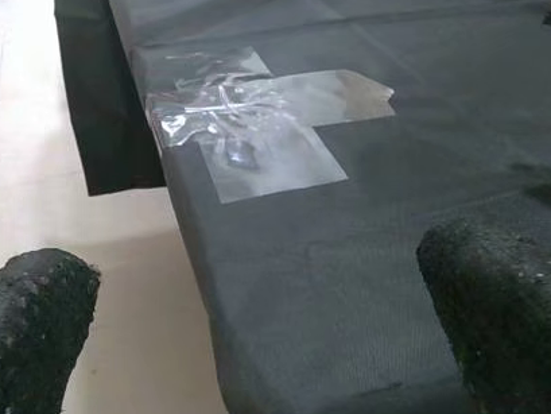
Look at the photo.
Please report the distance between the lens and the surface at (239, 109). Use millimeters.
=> It's roughly 285 mm from the lens.
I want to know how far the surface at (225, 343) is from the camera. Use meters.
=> 0.17 m or so.
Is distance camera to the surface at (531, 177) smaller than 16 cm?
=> Nope.
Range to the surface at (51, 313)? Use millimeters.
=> I'd say 80 mm.
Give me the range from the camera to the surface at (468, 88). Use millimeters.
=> Roughly 304 mm from the viewpoint.
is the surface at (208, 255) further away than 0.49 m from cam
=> Nope.
